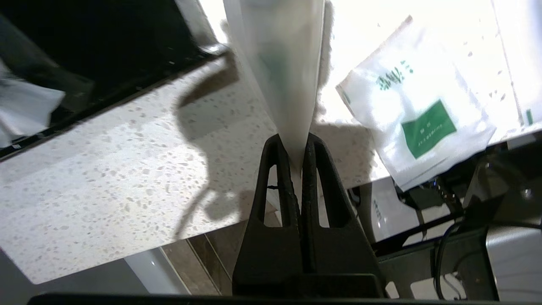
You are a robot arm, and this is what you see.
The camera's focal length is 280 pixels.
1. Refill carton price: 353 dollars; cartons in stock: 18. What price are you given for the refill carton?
353 dollars.
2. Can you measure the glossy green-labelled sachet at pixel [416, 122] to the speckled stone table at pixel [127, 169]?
The distance is about 204 mm.
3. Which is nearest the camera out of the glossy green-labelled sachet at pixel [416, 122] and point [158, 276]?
The glossy green-labelled sachet at pixel [416, 122] is the nearer one.
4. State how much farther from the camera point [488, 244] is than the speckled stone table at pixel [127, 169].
Point [488, 244] sits 64 mm further back.
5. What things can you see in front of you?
I can see a speckled countertop, a white sachet with green printing, a long pale item between my gripper fingers, a black tray-like object and some dark cables.
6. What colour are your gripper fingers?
Black.
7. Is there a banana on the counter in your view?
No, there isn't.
